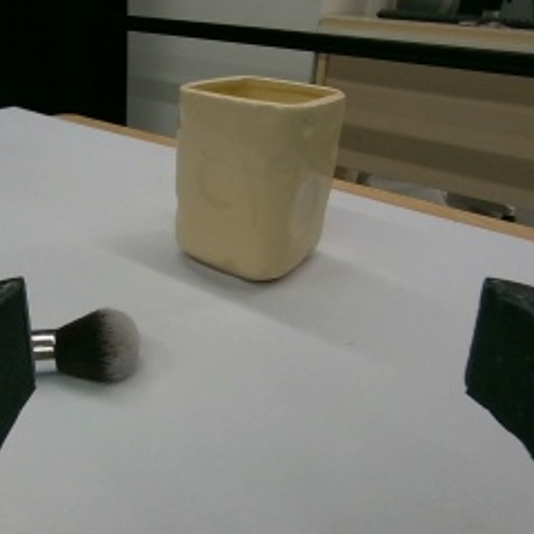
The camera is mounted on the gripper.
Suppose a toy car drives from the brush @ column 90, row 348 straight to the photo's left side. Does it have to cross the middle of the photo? no
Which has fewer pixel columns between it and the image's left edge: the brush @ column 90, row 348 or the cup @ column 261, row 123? the brush
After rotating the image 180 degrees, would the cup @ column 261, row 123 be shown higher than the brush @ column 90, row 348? no
